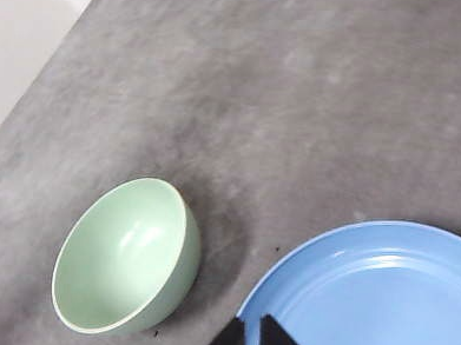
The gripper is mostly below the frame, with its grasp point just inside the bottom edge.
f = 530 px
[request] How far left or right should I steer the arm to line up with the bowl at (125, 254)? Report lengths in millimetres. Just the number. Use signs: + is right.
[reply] -114
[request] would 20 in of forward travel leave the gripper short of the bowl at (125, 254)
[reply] nope
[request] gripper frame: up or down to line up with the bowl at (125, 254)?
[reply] down
